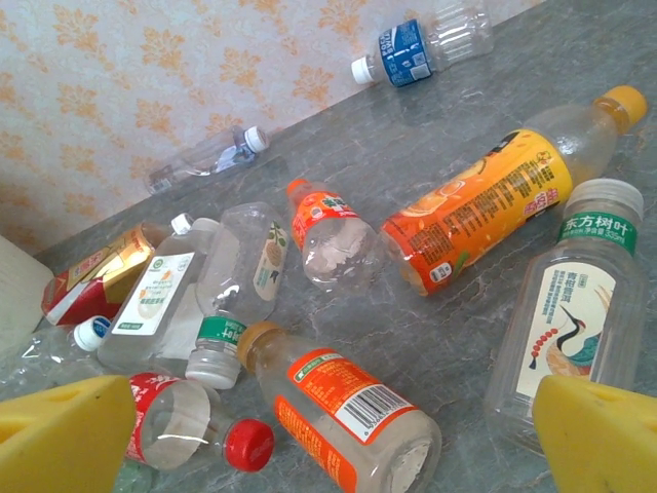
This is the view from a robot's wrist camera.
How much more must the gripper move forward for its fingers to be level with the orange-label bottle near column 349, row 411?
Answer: 8.2 centimetres
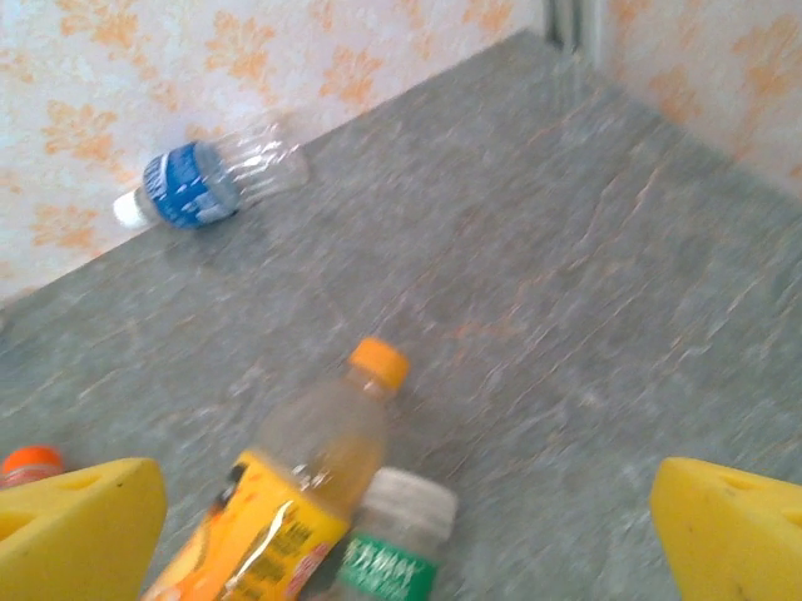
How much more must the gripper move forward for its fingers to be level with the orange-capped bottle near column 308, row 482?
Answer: 9.0 centimetres
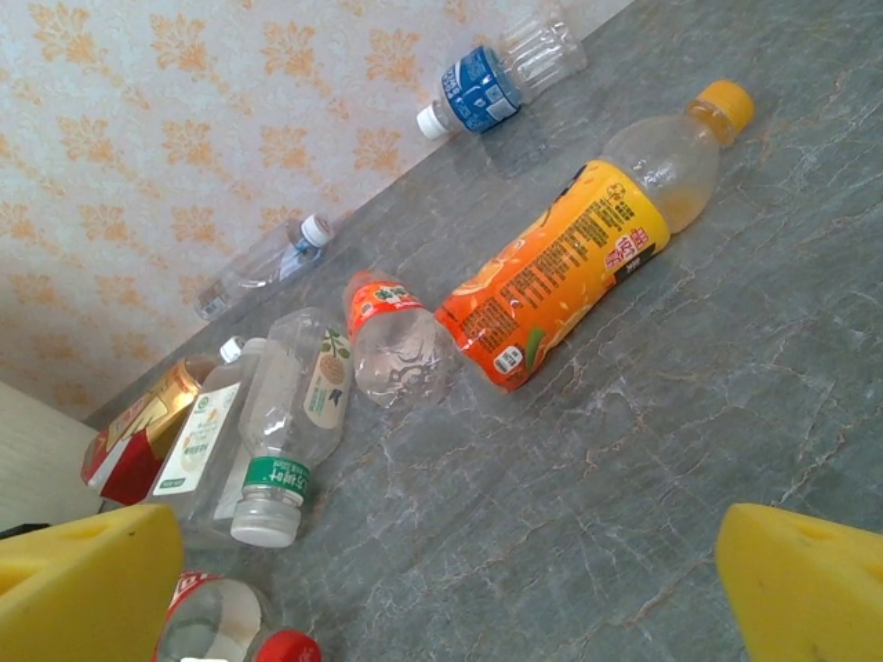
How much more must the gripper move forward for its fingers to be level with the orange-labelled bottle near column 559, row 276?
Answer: 19.1 centimetres
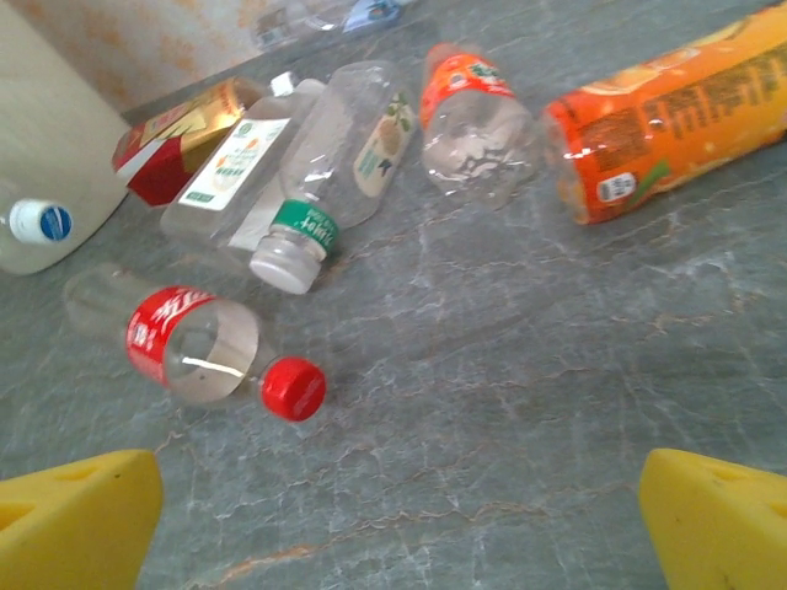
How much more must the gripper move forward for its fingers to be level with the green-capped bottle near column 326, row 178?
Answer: 22.7 centimetres
